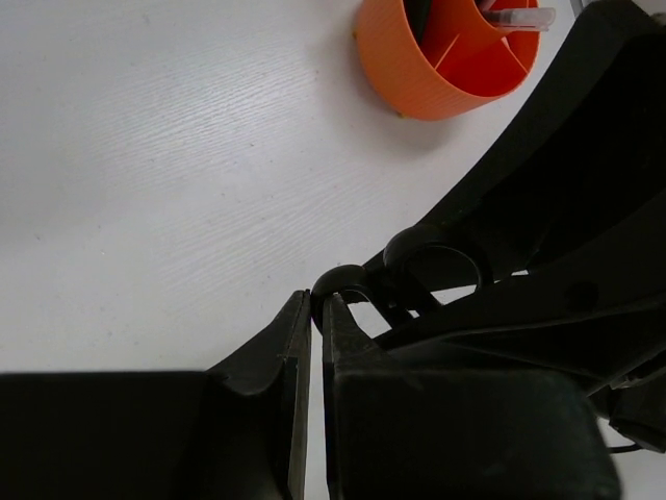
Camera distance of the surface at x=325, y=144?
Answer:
About 14.8 inches.
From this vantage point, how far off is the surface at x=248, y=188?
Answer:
About 13.6 inches.
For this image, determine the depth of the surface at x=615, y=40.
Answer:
About 3.7 inches.
